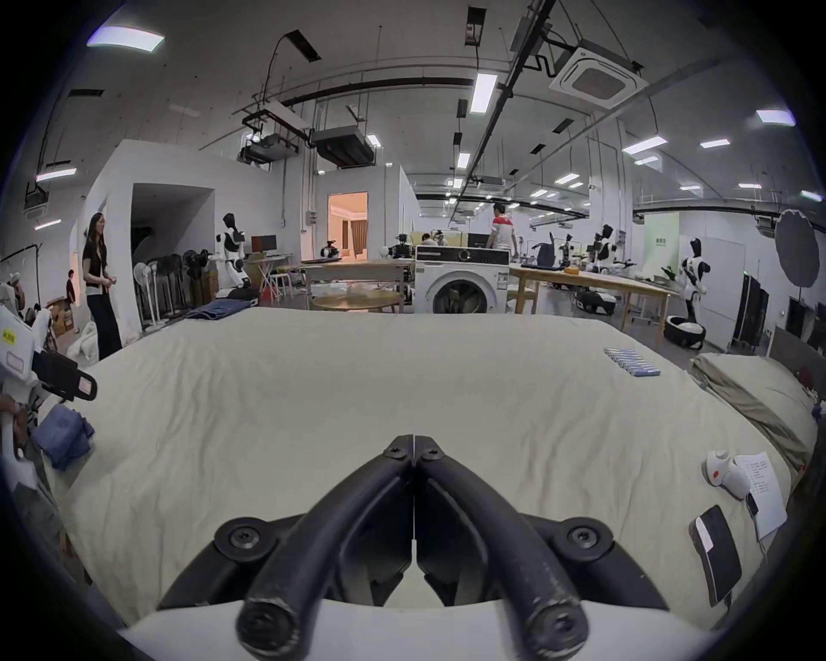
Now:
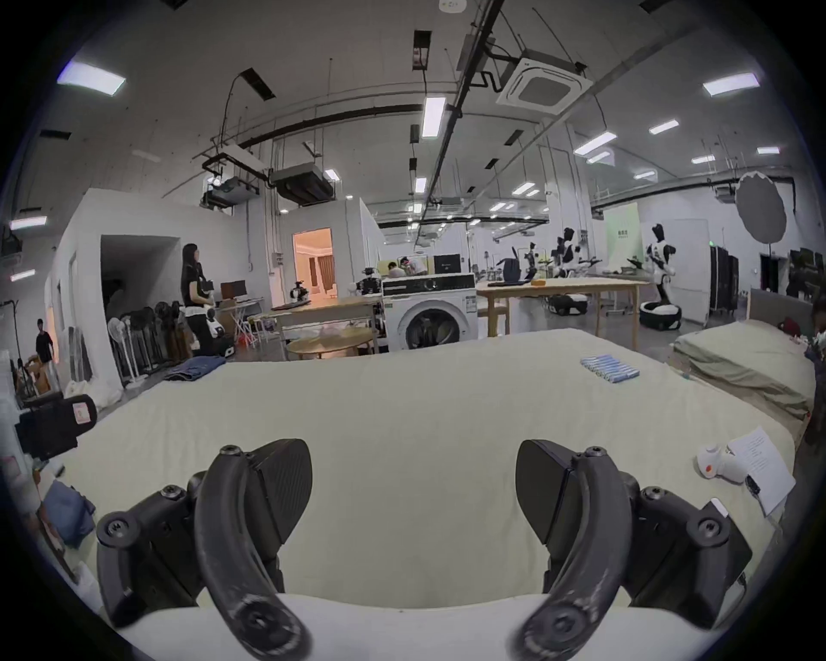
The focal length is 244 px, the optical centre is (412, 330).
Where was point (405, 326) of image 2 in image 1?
[433, 293]
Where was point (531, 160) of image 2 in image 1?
[578, 151]
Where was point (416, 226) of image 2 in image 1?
[453, 201]
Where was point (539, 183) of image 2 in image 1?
[583, 176]
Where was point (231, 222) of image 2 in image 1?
[267, 178]
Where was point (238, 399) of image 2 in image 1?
[260, 339]
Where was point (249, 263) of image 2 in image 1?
[282, 219]
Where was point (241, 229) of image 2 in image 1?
[276, 186]
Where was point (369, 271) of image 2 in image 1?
[403, 238]
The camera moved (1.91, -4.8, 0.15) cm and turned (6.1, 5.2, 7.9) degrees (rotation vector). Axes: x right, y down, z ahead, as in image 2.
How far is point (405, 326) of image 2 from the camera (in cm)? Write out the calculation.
Match in image 1: (433, 293)
Lens distortion: small
Without the rotation = (433, 293) rotated by (-6.1, -5.2, -7.9) degrees = (407, 318)
Disparity in y = 318 − 326 = -8 px, too small to triangulate
Depth by eye ≈ 153.8 cm
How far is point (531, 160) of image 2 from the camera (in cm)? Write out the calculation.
Match in image 1: (578, 151)
Lens distortion: too large to triangulate
Depth by eye ≈ 589.3 cm
